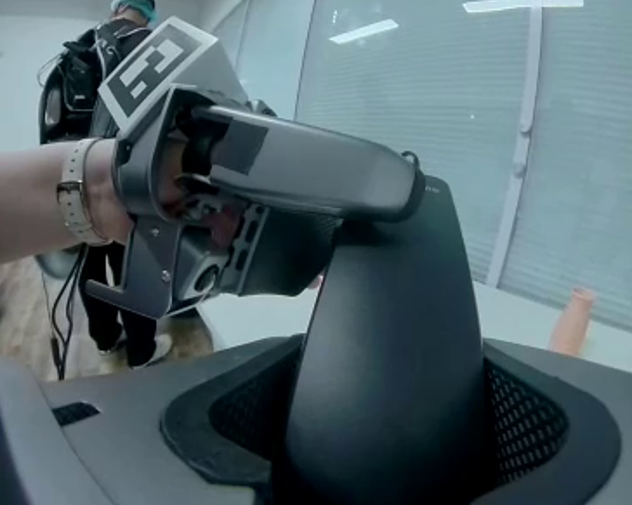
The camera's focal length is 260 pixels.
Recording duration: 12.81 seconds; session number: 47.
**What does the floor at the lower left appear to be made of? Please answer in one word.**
Wood

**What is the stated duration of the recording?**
12.81 seconds

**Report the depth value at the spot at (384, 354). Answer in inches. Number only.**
3.4

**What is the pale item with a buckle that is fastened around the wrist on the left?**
It is a wristwatch or strap band.

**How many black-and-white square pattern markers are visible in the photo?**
There is one such marker visible.

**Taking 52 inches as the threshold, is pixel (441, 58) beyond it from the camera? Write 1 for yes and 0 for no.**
0

